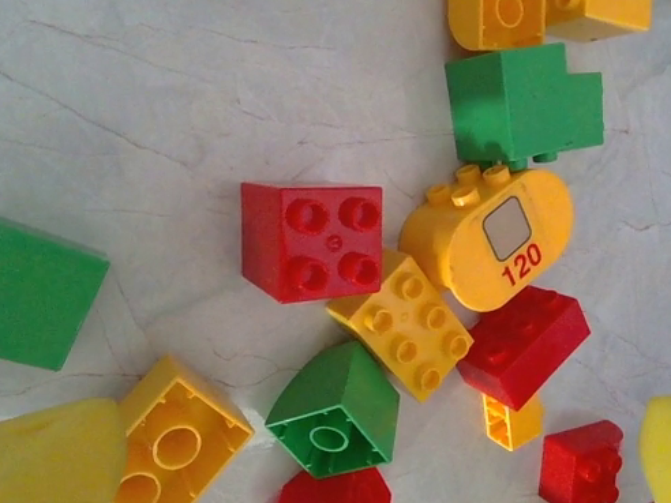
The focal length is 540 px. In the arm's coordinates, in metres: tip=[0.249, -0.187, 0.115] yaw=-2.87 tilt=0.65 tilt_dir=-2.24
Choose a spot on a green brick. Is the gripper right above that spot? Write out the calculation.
Green brick: at (337, 406)
Where the gripper would land: (222, 310)
Offset right in the picture ≈ 0.026 m
Offset up in the picture ≈ -0.027 m
Picture right, in the arm's axes = (cos(yaw), sin(yaw)) = (cos(-2.87), sin(-2.87)) = (-0.963, -0.268)
Picture up, in the arm's axes = (-sin(yaw), cos(yaw)) = (0.268, -0.963)
Move = offset right × picture right + offset up × picture up = 0.026 × (-0.963, -0.268) + (-0.027) × (0.268, -0.963) = (-0.032, 0.019) m
Target = tip + move = (0.249, -0.187) + (-0.032, 0.019) = (0.217, -0.168) m
Length of the move = √((-0.032)² + 0.019²) = 0.037 m
Lined up (within 0.02 m)? 0.037 ≥ 0.02, so no
